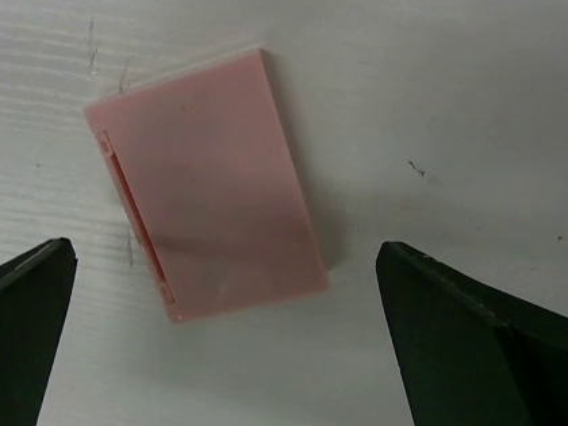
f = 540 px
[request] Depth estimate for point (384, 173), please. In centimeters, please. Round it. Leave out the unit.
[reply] 16
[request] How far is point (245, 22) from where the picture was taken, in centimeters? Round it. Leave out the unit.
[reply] 14
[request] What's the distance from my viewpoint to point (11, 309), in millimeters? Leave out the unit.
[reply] 104
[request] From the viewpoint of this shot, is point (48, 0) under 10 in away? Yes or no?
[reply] yes
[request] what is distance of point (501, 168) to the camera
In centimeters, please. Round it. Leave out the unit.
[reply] 16
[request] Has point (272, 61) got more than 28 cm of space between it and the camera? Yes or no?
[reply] no
